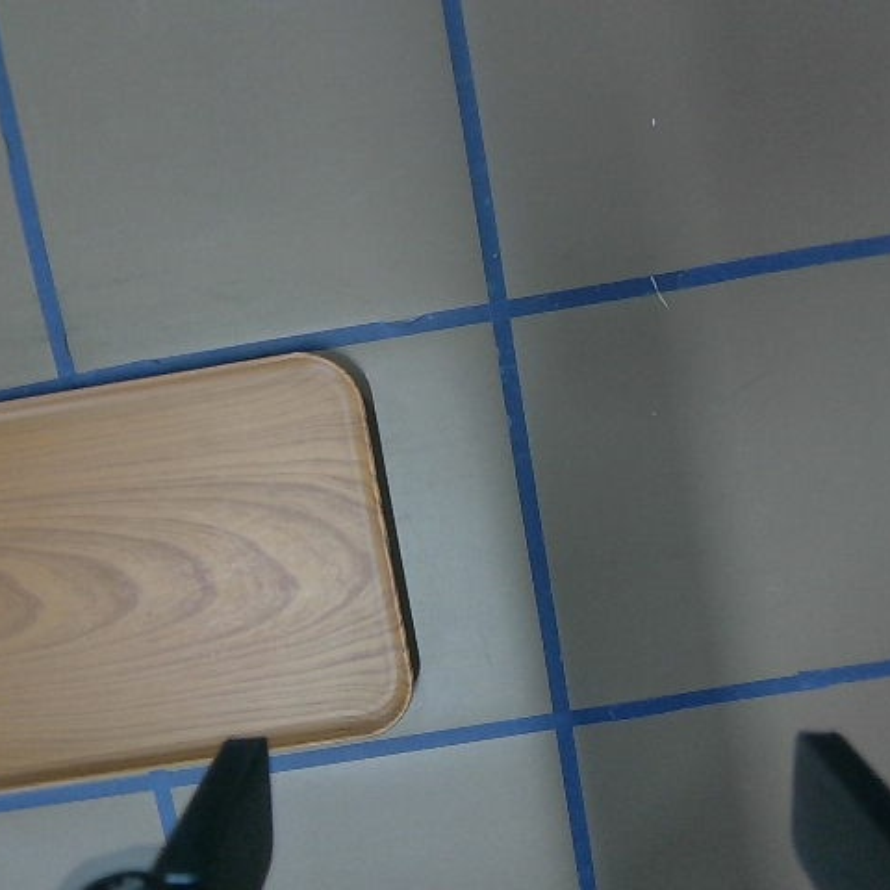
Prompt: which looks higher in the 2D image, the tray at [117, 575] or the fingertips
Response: In the 2D image, the tray at [117, 575] appears higher than the fingertips.

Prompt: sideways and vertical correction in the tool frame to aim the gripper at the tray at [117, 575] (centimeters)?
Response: Go 20.7 cm left and 5.0 cm down.

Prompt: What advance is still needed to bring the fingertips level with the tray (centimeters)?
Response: The tray: 32.6 cm.

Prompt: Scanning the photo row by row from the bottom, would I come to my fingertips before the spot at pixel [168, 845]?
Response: No.

